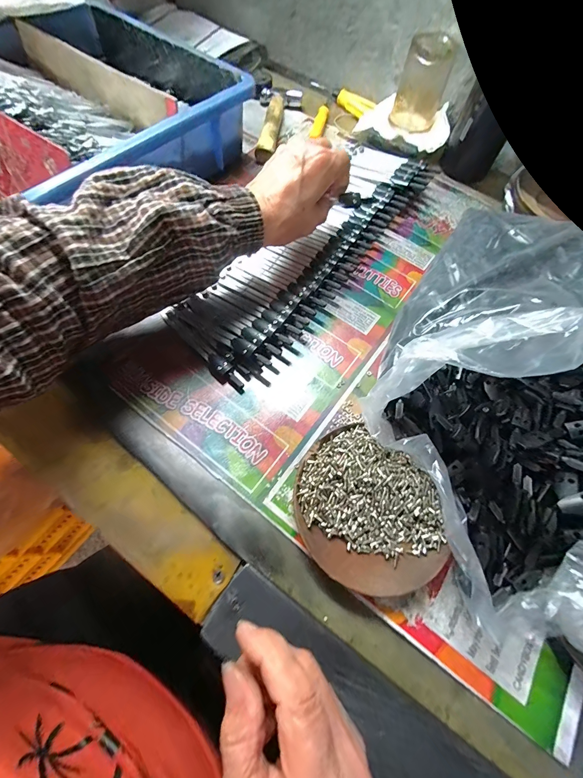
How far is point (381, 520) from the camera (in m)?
0.216
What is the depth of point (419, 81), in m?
0.361
